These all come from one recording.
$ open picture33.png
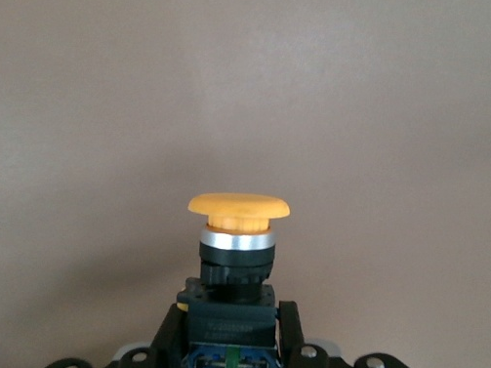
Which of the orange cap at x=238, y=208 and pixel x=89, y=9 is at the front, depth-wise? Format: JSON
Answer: {"estimate": "orange cap at x=238, y=208"}
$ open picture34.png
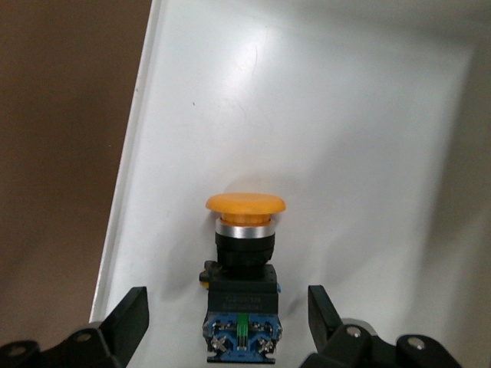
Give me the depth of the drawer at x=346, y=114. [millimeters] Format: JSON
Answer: {"estimate_mm": 165}
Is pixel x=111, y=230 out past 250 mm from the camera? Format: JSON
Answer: {"estimate": false}
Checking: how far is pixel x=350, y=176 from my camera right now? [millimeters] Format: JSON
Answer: {"estimate_mm": 167}
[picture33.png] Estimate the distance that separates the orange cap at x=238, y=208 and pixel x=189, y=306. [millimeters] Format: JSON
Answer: {"estimate_mm": 41}
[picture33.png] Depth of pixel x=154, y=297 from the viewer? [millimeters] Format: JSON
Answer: {"estimate_mm": 497}
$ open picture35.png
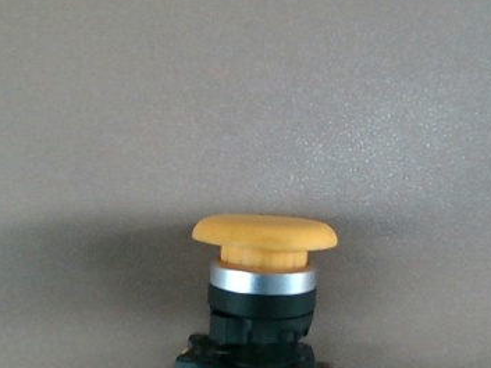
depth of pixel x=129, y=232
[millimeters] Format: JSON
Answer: {"estimate_mm": 167}
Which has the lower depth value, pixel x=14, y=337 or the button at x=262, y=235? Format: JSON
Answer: {"estimate": "button at x=262, y=235"}
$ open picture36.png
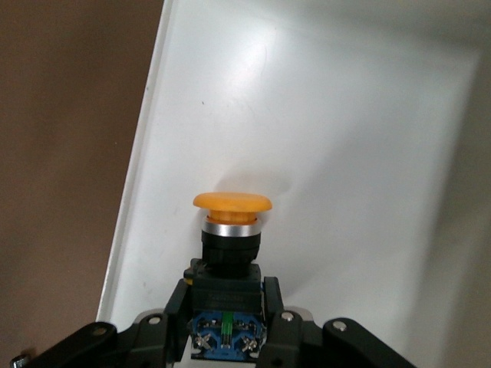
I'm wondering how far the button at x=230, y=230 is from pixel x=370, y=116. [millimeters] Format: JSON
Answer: {"estimate_mm": 102}
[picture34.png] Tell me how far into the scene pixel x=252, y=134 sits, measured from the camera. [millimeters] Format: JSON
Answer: {"estimate_mm": 166}
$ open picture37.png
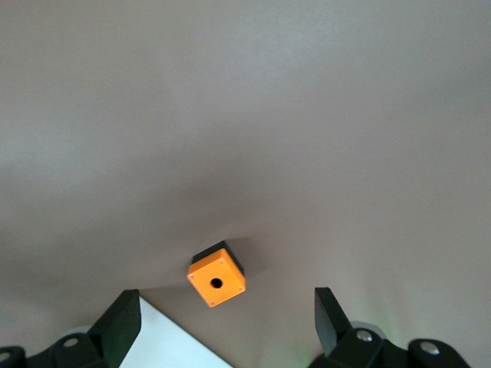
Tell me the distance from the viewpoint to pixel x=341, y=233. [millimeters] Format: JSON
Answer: {"estimate_mm": 556}
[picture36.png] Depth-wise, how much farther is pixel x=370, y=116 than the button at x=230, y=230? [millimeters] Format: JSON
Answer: {"estimate_mm": 29}
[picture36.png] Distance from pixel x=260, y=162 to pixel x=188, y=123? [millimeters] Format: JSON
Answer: {"estimate_mm": 46}
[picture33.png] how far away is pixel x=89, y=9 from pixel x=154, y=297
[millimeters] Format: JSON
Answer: {"estimate_mm": 356}
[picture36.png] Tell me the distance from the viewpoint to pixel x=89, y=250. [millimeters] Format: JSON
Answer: {"estimate_mm": 391}
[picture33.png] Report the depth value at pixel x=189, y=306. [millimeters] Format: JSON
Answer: {"estimate_mm": 142}
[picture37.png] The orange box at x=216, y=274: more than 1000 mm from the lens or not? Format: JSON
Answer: {"estimate": false}
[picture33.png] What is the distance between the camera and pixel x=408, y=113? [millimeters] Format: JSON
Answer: {"estimate_mm": 464}
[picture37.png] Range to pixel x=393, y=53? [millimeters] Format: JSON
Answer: {"estimate_mm": 462}
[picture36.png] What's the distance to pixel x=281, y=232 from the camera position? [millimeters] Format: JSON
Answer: {"estimate_mm": 171}
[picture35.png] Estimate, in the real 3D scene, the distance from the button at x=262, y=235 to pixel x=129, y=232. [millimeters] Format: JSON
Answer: {"estimate_mm": 46}
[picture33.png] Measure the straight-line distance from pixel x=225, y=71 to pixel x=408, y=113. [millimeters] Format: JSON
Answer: {"estimate_mm": 233}
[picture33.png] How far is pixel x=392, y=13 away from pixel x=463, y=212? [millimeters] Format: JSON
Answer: {"estimate_mm": 274}
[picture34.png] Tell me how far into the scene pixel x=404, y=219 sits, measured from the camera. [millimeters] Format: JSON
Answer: {"estimate_mm": 168}
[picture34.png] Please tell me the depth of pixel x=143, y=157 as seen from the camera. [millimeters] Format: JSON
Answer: {"estimate_mm": 166}
